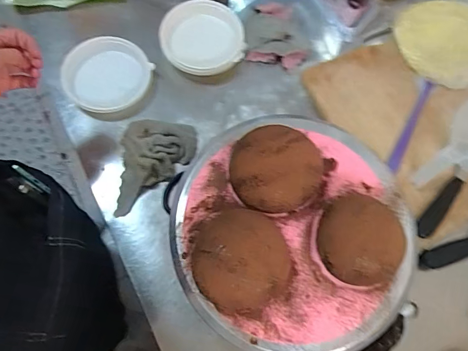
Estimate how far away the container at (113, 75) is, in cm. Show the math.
Opposite edges: (60, 68), (155, 68)
True span ~ 15.9 cm
Span in the image = 155 - 60 = 95 px
Focal length ~ 400 px
Distance from the camera = focal length * true span / span in the image = 400 * 15.9 / 95 = 66.9 cm
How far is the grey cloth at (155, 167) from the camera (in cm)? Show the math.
Opposite edges: (129, 124), (129, 212)
True span ~ 13.7 cm
Span in the image = 212 - 124 = 88 px
Distance from the camera = focal length * true span / span in the image = 400 * 13.7 / 88 = 62.3 cm
